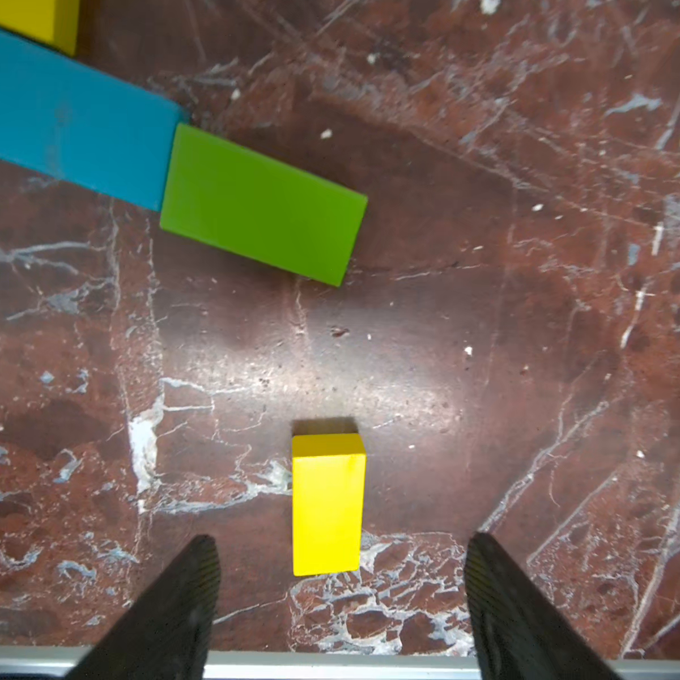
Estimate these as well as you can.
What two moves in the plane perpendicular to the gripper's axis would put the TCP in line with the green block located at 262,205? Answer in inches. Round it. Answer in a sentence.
The in-plane displacement from the gripper axis to the green block located at 262,205 amounts to 1 inch left and 3 inches up.
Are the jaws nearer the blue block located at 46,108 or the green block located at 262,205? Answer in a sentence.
Considering the blue block located at 46,108 and the green block located at 262,205, the one nearest the gripper tips turns out to be the green block.
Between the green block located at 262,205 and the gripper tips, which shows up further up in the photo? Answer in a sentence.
In the photo, the green block located at 262,205 appears further up.
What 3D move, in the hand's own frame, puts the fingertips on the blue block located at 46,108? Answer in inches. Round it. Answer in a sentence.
The fingertips will meet the blue block located at 46,108 after a gripper-frame move of 3 inches left, 4 inches up and 2 inches forward.
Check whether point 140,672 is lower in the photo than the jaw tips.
Yes.
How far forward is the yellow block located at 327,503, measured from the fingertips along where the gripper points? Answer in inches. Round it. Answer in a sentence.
The forward distance from the fingertips along the tool axis to the yellow block located at 327,503 is 2 inches.
